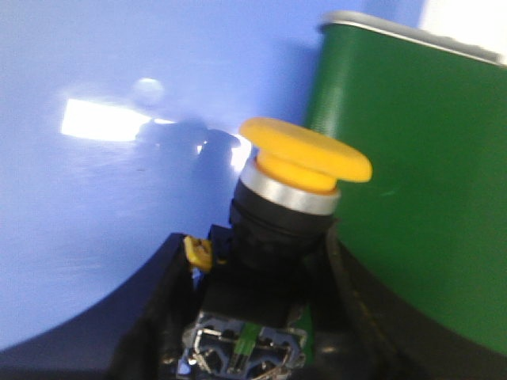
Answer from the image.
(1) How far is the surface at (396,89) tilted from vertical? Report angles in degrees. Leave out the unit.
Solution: 86
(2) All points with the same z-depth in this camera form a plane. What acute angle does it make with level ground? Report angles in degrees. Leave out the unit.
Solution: 12
